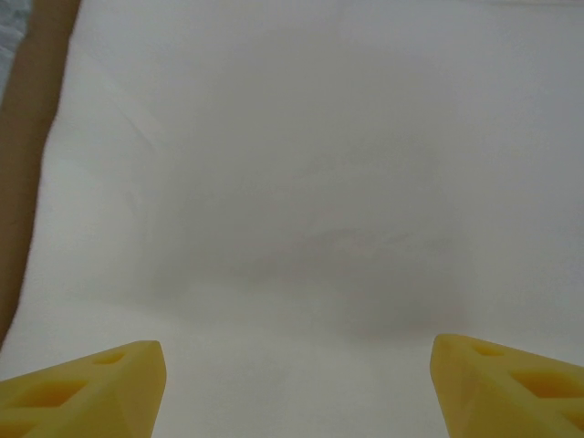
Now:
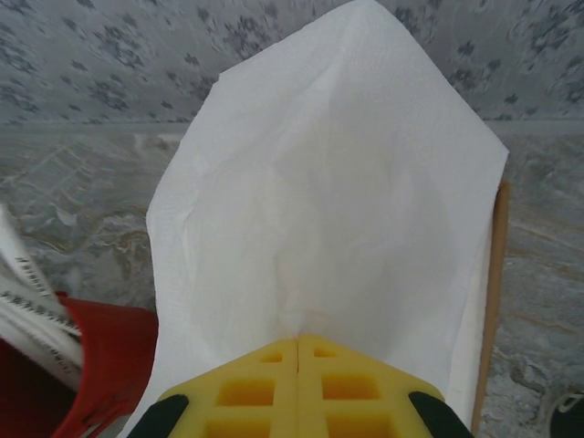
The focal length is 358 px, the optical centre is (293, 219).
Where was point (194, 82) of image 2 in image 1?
out of view
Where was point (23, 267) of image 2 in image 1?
out of view
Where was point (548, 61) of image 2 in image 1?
out of view
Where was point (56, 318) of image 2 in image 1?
out of view
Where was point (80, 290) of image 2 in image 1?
out of view
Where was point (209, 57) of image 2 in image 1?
out of view
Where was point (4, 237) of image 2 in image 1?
out of view
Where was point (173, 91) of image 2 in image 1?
out of view
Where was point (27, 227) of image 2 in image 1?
out of view
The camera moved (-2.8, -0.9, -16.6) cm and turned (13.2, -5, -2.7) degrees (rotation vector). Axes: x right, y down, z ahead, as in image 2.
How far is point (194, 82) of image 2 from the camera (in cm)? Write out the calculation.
In image 1: out of view, so can't triangulate
Depth by eye ≈ 34.7 cm
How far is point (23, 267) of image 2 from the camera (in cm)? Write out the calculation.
In image 1: out of view, so can't triangulate
Depth by eye ≈ 18.9 cm
